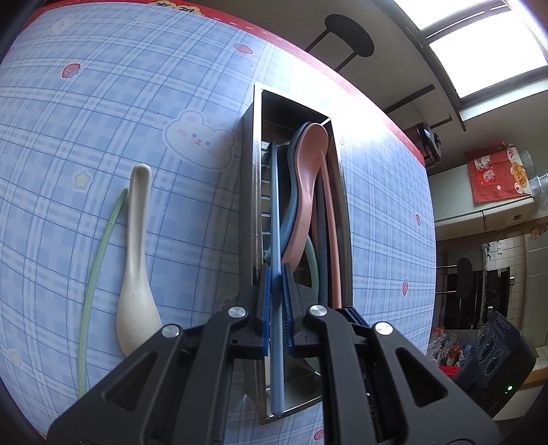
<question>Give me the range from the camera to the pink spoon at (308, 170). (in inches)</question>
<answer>7.6</answer>
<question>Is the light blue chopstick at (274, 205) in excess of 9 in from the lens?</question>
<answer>no</answer>
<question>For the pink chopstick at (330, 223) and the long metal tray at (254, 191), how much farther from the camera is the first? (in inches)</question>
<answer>1.7</answer>
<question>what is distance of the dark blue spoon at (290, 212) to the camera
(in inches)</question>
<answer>7.0</answer>
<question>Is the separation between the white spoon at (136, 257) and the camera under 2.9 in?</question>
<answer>no</answer>
